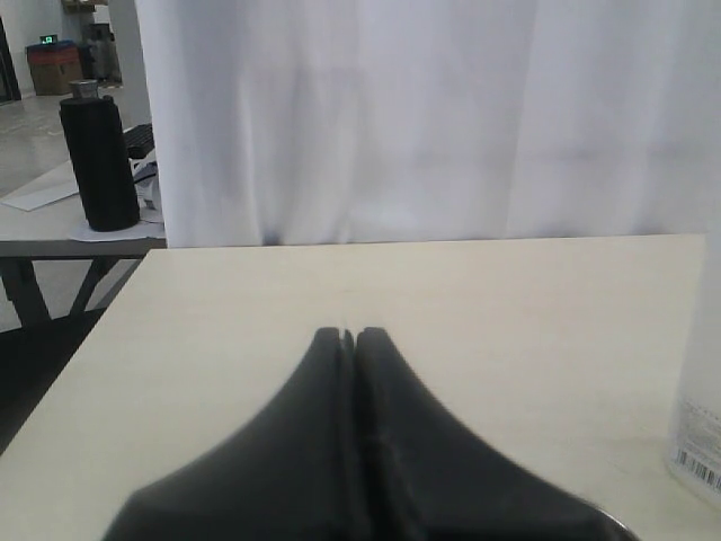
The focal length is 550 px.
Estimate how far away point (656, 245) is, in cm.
68.0
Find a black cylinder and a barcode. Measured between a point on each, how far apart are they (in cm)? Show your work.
Black cylinder: at (91, 118), depth ~ 69.0 cm
Barcode: at (690, 462), depth ~ 34.4 cm
Gap in the image plane ~ 60.6 cm
Depth gap = 69.0 - 34.4 = 34.6 cm
Straight-line distance = sqrt(gap in the image plane**2 + depth gap**2) = sqrt(60.6**2 + 34.6**2) = 69.8 cm
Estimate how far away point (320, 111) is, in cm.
61.2
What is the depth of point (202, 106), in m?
0.60
